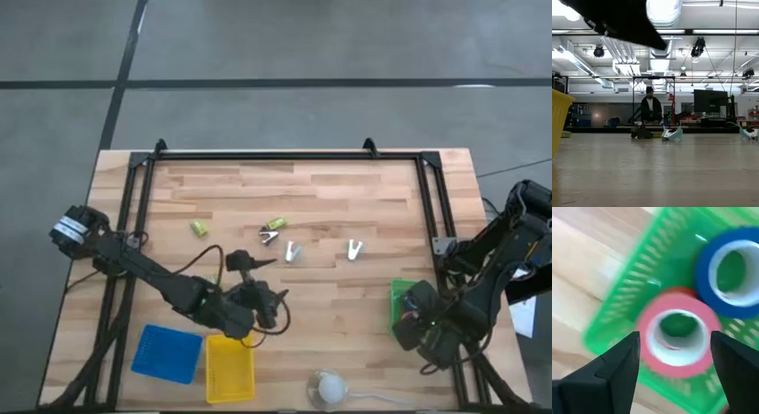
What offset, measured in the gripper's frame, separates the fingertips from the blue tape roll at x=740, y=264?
To get to the blue tape roll at x=740, y=264: 2.4 inches to the right, 1.3 inches up and 3.1 inches forward.
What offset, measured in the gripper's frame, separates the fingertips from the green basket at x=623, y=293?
To get to the green basket at x=623, y=293: 1.9 inches to the left, 0.2 inches up and 3.3 inches forward.
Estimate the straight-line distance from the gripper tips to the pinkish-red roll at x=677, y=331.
It measures 3.0 inches.
